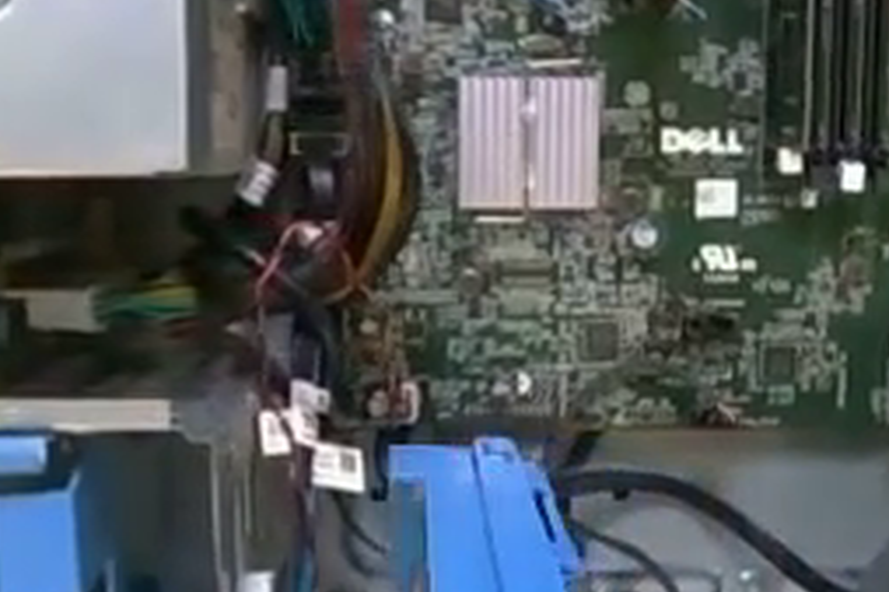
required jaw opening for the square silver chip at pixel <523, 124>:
4 cm
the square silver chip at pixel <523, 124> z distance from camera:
44 cm
